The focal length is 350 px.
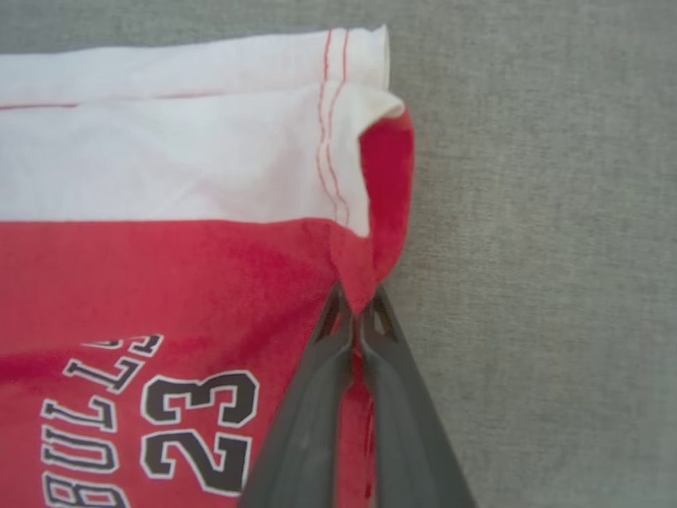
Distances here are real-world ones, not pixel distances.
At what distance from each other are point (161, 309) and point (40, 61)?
8.5cm

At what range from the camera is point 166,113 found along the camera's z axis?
0.330 feet

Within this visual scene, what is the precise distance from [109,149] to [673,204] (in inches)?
6.54

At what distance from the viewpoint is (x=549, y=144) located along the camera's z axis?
96mm

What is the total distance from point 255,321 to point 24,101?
9.7 centimetres

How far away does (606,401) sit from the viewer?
0.309ft

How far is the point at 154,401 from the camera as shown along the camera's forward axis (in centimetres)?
10.3

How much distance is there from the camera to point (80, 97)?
0.105 m

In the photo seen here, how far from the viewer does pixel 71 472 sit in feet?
0.343

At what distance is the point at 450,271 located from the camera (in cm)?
9.9

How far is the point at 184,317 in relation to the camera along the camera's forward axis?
0.103 meters

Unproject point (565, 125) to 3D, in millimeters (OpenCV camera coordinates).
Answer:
(67, -38, 95)

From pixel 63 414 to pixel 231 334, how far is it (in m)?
0.055

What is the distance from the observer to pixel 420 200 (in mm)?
99

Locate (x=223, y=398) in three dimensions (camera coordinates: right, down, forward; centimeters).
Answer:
(-3.3, 4.2, 10.3)

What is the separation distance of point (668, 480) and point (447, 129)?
0.415 feet

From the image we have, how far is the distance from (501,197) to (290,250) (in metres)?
0.063

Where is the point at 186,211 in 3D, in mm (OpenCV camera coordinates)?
(-44, -12, 103)
